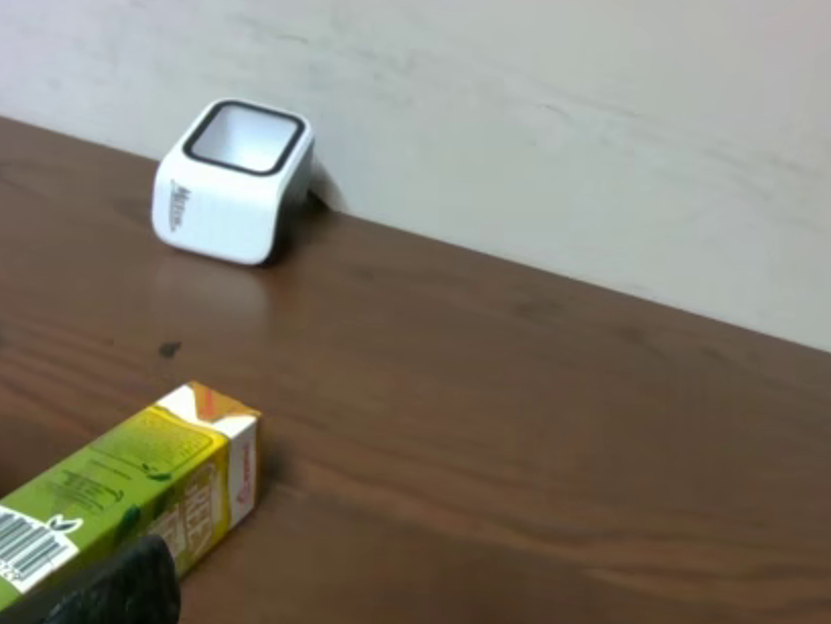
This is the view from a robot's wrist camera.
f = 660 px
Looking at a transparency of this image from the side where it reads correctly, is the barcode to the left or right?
Left.

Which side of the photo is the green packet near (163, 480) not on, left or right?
Right.

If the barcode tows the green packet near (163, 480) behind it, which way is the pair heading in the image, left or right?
Left.

